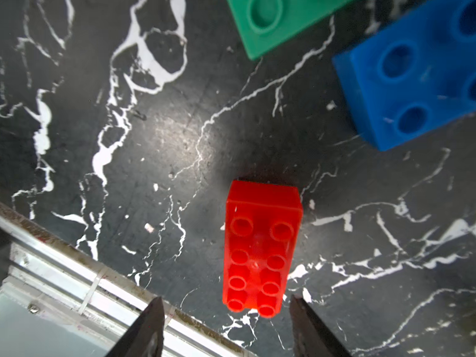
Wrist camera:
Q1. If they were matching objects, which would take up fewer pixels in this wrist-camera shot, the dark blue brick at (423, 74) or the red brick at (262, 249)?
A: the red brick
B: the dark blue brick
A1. A

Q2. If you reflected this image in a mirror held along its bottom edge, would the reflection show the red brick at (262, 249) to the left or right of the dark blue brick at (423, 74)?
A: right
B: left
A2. B

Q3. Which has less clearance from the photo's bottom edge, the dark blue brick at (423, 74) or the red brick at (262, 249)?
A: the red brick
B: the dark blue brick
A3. A

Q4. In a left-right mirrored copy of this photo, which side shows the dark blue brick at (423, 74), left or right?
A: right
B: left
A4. B

